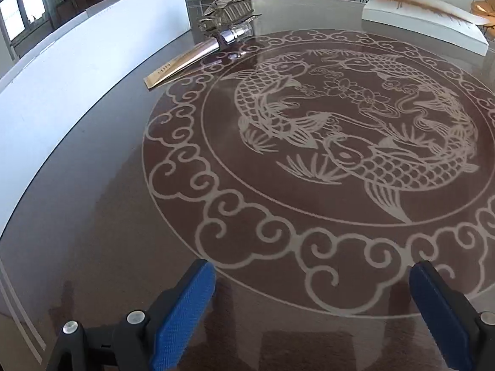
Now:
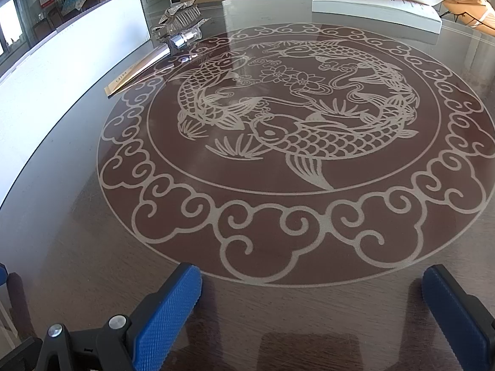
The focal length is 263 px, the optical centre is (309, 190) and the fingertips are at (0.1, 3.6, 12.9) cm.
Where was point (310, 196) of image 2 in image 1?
[391, 229]
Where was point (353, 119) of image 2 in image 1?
[422, 148]
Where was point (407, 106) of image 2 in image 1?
[468, 138]
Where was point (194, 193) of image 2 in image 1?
[270, 215]
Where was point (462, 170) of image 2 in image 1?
out of view
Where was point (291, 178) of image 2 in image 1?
[372, 208]
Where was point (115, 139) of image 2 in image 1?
[164, 140]
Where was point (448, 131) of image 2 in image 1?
out of view
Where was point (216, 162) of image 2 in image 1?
[291, 183]
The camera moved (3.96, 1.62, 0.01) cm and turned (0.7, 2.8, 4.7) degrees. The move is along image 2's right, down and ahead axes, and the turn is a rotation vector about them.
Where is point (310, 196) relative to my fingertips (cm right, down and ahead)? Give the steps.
Same point in image 1: (391, 229)
Lens distortion: small
Without the rotation = (391, 229) rotated by (-0.7, -2.8, -4.7) degrees = (380, 225)
Shift in x = 380 - 310 = 70 px
Pixels from centre = 380 - 309 = 71 px
Depth = (focal length × move right - pixels from centre × move ahead) / shift = (263 × 3.96 - 71 × 0.01) / 70 = (1041.48 - 0.71) / 70 = 1040.77 / 70 = 14.9 cm
Right of the camera = (x - centre x) × depth / focal length = (310 - 309) × 14.9 / 263 = 0.1 cm
Down from the camera = (y - centre y) × depth / focal length = (196 - 190) × 14.9 / 263 = 0.3 cm
From the fingertips = (right, down, depth) - fingertips = (0.1, 0.3, 14.9) - (0.1, 3.6, 12.9) = (0.0, -3.3, 2.0) cm
Between the fingers? no
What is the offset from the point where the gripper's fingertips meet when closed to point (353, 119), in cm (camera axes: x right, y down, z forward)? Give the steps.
Same point in image 1: (422, 148)
Lens distortion: too large to triangulate
Depth ≈ 17.9 cm
Right of the camera ≈ 3.1 cm
Down from the camera ≈ -5.0 cm
From the fingertips = (right, down, depth) - fingertips = (3.1, -5.0, 17.9) - (0.1, 3.6, 12.9) = (3.0, -8.6, 5.0) cm
Between the fingers? no
